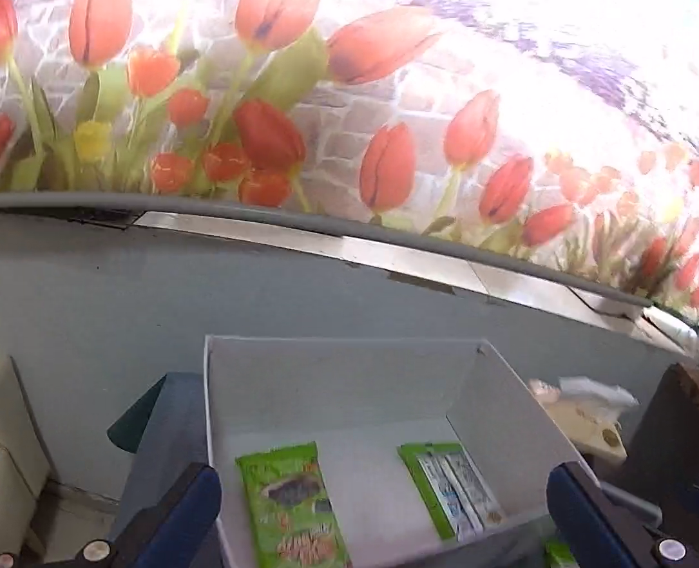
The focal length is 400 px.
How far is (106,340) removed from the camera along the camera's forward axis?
1.660 feet

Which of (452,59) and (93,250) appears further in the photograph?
(93,250)

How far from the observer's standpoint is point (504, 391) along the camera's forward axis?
0.37 meters

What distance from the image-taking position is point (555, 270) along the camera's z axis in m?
0.51

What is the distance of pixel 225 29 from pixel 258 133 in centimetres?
12.2

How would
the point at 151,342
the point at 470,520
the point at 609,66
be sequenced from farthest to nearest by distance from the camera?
1. the point at 151,342
2. the point at 609,66
3. the point at 470,520

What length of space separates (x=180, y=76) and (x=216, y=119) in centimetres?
6.5

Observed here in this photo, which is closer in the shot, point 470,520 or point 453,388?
point 470,520

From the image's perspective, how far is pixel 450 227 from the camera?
1.508ft

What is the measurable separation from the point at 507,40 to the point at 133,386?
681 mm

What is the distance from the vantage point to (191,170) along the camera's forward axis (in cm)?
38.7

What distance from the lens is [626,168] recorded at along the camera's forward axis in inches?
16.87

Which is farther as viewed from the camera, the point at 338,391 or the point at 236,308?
the point at 236,308

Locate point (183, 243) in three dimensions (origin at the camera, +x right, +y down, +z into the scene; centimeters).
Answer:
(-20.4, -5.6, 46.0)

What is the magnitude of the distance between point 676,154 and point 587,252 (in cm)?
22.3

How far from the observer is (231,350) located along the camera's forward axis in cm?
31.7

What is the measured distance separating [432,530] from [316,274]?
31.8 cm

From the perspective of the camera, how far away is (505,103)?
384 millimetres

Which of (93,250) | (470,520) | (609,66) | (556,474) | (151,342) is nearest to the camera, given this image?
(556,474)

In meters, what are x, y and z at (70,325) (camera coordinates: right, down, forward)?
(-0.425, 0.042, 0.491)

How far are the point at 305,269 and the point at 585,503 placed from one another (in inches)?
17.01

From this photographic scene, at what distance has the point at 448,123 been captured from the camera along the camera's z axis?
0.40 m

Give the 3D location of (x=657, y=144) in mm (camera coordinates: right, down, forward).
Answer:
(417, -220, 408)
